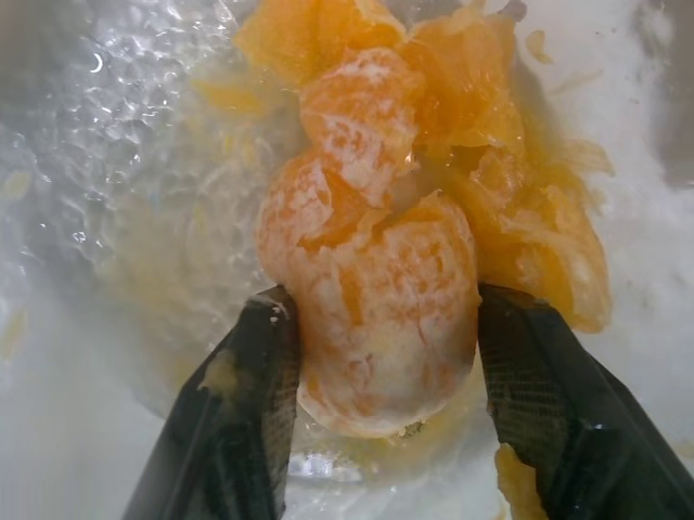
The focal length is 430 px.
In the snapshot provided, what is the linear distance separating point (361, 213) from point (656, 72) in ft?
0.252

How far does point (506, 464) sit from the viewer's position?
7.8cm

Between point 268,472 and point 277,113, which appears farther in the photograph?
point 277,113

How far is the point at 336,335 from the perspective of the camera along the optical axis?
82mm

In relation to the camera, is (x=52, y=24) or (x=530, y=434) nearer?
(x=530, y=434)

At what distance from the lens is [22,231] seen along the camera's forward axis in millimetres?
107

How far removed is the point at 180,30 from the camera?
98 millimetres

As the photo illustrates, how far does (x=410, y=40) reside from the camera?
0.086 metres

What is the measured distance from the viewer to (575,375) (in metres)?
0.065

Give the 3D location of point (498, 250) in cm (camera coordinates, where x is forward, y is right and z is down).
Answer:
(9.1, 3.3, -0.2)

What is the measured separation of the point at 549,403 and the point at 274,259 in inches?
2.33

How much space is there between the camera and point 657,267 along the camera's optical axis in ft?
0.313

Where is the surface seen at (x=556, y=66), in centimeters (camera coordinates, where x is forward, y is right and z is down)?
(9.4, 4.8, -4.3)

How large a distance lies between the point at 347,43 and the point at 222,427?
7.5 cm

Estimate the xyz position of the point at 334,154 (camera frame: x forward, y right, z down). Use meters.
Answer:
(0.082, -0.002, -0.020)

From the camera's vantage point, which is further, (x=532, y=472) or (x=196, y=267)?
(x=196, y=267)

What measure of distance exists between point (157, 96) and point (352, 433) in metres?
0.092

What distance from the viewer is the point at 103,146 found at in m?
0.105

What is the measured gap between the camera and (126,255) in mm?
108

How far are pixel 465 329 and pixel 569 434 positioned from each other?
29mm

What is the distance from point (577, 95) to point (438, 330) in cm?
6.3
